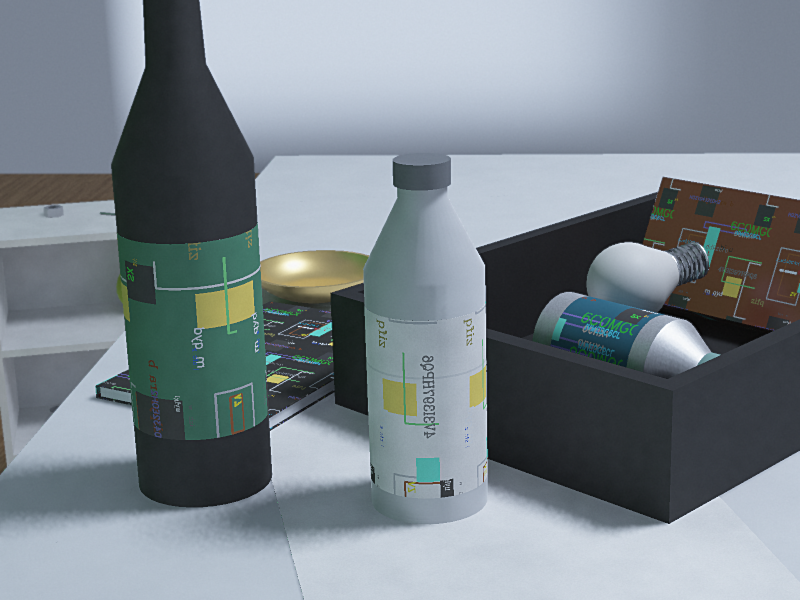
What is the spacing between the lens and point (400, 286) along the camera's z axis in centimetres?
76.0

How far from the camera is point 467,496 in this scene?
0.800 m

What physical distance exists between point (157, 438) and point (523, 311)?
0.338 metres

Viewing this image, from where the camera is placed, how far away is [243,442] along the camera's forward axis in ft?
2.706

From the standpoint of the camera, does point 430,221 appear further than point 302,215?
No

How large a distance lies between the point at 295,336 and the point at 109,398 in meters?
0.148

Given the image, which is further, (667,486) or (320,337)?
(320,337)

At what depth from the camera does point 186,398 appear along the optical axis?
0.806 metres

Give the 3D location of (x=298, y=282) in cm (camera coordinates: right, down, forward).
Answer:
(-8.2, -1.4, 121.3)

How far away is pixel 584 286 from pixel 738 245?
11.9 centimetres

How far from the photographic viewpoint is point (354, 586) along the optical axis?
735 millimetres

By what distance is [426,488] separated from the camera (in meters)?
0.791

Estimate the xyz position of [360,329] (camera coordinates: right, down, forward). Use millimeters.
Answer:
(-24, 18, 932)

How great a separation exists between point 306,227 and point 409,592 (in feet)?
2.321

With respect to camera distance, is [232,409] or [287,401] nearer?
[232,409]

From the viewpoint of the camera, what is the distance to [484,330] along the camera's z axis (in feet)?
2.591

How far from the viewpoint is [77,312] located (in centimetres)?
237.6
